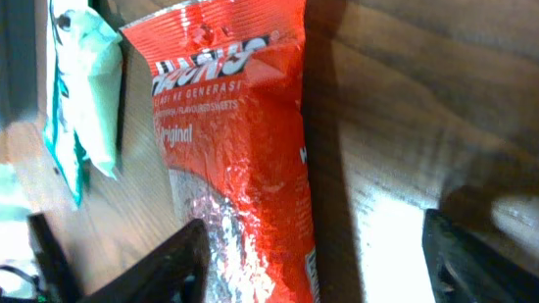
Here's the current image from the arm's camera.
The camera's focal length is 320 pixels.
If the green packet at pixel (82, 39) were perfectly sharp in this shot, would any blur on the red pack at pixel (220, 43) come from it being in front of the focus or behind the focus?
in front of the focus

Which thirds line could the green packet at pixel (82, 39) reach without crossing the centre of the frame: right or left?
left

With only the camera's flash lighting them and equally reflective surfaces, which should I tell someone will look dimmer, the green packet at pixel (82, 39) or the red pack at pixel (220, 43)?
the green packet

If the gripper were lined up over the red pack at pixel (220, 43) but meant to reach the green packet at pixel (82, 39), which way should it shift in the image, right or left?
left

